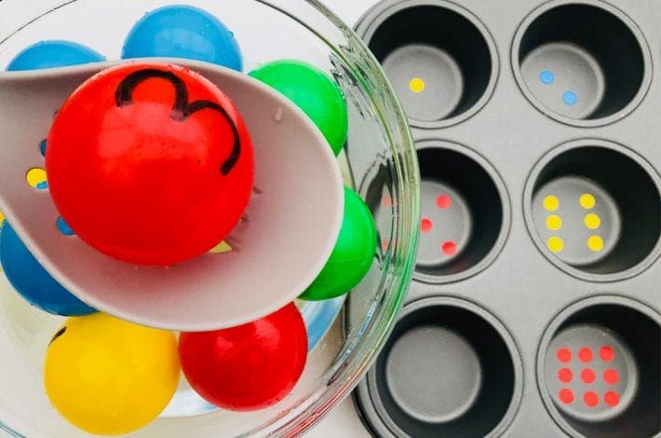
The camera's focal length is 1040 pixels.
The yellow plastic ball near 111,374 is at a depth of forty-four centimetres.
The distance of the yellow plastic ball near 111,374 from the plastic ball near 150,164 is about thirteen centimetres.
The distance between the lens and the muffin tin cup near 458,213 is fifty-nine centimetres.
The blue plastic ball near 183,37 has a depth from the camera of forty-six centimetres.
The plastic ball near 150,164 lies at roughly thirty-five centimetres from the camera.
